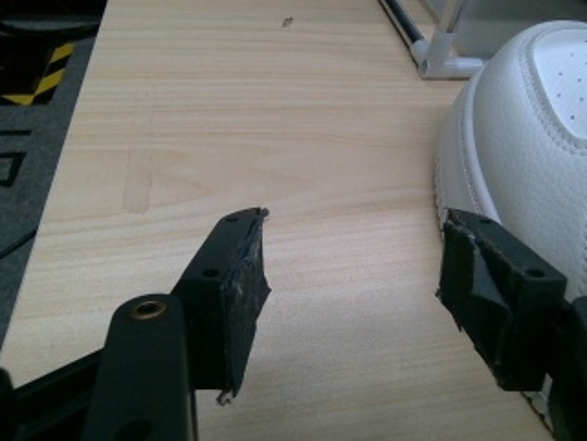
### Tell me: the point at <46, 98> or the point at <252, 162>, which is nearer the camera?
the point at <252, 162>

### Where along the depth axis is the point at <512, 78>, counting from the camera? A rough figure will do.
approx. 14 centimeters

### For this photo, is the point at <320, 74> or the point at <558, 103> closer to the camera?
the point at <558, 103>

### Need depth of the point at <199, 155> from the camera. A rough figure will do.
approx. 18 centimeters

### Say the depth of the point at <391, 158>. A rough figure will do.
approx. 18 centimeters

